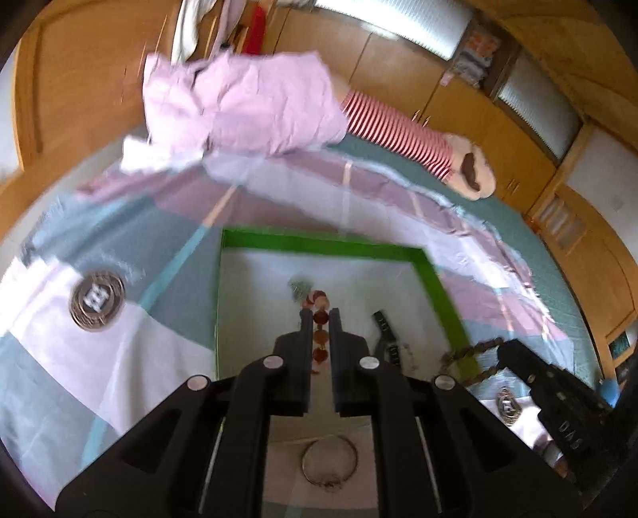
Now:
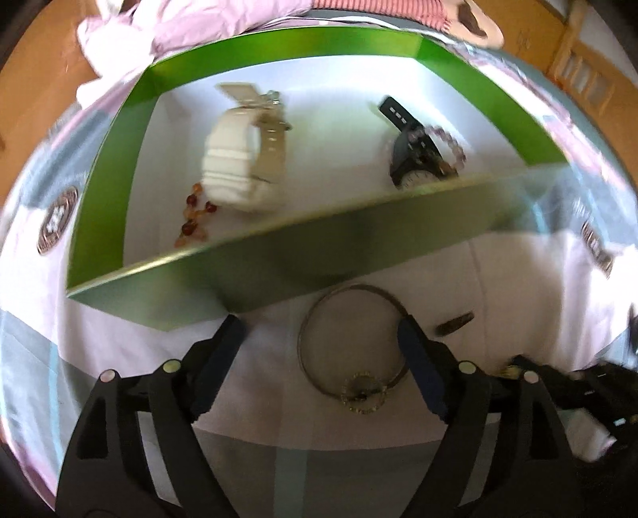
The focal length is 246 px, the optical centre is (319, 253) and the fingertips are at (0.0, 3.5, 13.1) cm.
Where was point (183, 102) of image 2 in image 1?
[246, 259]
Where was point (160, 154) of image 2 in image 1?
[229, 299]
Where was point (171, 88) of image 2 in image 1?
[241, 246]
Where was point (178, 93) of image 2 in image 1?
[246, 252]
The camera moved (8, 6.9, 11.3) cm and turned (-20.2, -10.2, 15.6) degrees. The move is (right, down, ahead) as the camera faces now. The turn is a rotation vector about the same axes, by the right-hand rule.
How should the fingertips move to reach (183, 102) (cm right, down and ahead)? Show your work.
Same point in image 1: (246, 259)
Lens distortion: too large to triangulate
Depth by eye ≈ 17.1 cm
Right of the camera ≈ -12.7 cm
Down from the camera ≈ -14.1 cm
Offset = (right, down, depth) − fingertips = (-12.7, -14.1, 17.1) − (0.0, 3.5, 13.1) = (-12.7, -17.6, 4.0) cm
Would closing now pinch that exact spot? no
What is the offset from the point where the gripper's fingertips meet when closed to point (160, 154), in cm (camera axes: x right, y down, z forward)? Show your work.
Same point in image 1: (229, 299)
Lens distortion: too large to triangulate
Depth by eye ≈ 14.7 cm
Right of the camera ≈ -12.1 cm
Down from the camera ≈ -7.5 cm
Offset = (right, down, depth) − fingertips = (-12.1, -7.5, 14.7) − (0.0, 3.5, 13.1) = (-12.1, -11.0, 1.6) cm
Would closing now pinch that exact spot? no
